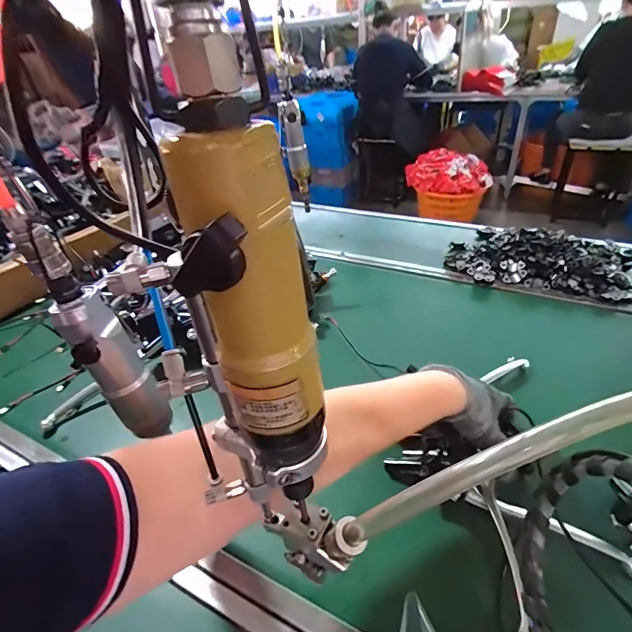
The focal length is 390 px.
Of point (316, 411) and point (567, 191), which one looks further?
point (567, 191)

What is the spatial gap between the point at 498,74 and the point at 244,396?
279.7cm

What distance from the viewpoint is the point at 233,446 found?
19.8 centimetres

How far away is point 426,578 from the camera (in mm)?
358

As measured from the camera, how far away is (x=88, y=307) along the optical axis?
0.945ft

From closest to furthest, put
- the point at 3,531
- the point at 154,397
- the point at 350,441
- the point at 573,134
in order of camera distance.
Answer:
the point at 3,531 → the point at 350,441 → the point at 154,397 → the point at 573,134

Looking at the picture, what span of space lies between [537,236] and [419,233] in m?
0.264

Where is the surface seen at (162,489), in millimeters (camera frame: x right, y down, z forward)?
(-97, 109, 250)

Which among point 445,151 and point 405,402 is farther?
point 445,151

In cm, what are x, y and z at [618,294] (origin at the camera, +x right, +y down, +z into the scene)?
(53.0, -3.9, 66.1)

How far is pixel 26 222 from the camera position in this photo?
0.258 metres

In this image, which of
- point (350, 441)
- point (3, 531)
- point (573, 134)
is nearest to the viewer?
point (3, 531)

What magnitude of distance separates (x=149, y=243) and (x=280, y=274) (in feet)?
0.221

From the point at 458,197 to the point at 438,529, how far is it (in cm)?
216.6

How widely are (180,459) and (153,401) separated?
0.107 meters

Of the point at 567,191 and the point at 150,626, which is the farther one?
the point at 567,191

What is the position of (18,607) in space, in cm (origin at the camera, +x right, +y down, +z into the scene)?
(-14.3, 14.1, 19.4)

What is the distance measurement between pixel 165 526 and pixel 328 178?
2810 millimetres

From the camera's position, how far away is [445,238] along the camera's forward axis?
905 millimetres

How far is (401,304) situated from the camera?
2.485 ft

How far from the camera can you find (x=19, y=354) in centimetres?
66.8

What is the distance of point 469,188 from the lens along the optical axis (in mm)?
2202

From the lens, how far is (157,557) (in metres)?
0.237
